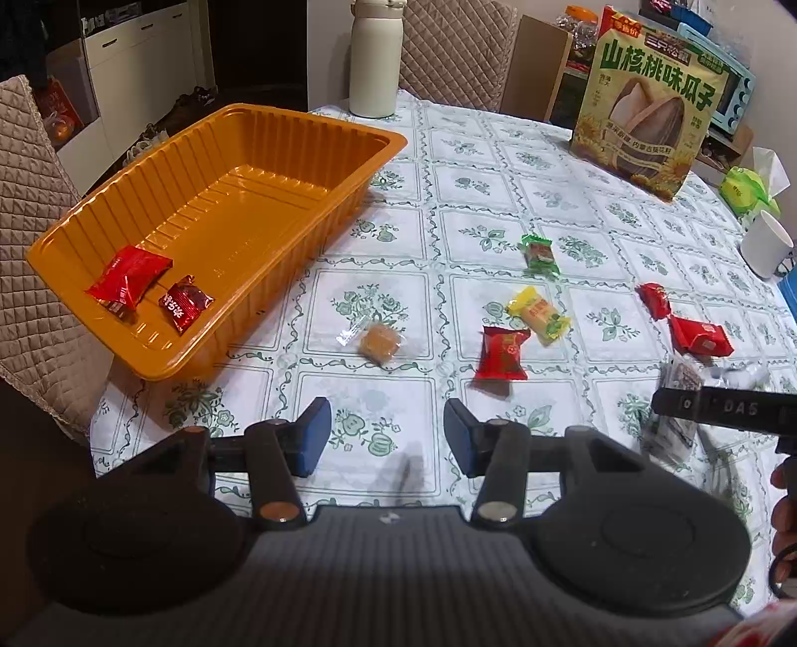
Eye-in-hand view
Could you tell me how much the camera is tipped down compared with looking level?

around 53°

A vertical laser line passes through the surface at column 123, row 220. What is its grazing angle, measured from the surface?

around 14°

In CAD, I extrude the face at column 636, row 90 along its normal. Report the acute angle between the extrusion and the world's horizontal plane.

around 3°

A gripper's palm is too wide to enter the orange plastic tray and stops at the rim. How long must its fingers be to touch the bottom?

around 0.066 metres

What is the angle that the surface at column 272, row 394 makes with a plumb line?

around 90°

